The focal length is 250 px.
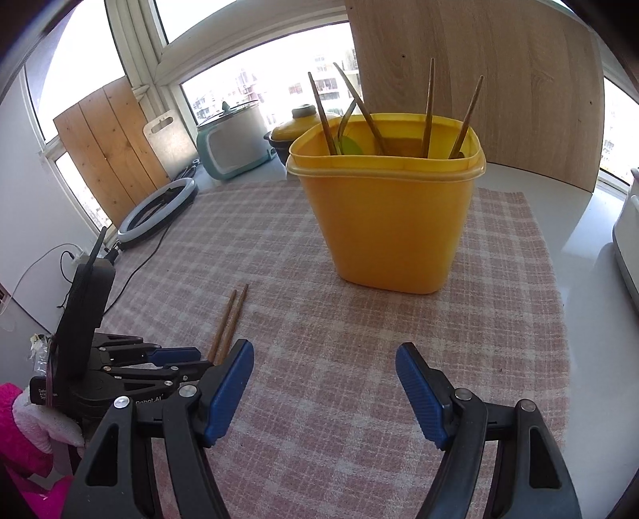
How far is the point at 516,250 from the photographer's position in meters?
0.228

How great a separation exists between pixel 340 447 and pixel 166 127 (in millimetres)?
908

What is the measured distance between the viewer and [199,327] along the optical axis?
0.859 feet

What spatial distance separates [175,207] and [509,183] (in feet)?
2.197

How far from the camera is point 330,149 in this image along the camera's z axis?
0.672ft

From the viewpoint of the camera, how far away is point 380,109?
1.278ft

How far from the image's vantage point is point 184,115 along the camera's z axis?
60.1 centimetres

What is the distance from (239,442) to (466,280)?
26.9cm

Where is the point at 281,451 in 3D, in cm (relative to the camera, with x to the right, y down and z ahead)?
(-3.2, 14.1, 16.2)

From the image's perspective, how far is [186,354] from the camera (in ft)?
0.713

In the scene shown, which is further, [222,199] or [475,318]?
[222,199]

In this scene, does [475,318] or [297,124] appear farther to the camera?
[297,124]

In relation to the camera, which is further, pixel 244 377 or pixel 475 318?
pixel 475 318

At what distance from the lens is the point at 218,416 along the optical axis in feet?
0.221

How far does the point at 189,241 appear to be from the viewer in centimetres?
38.8

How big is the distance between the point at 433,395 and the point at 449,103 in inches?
19.14

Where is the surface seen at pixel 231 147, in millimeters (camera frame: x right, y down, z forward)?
(-199, -291, 467)
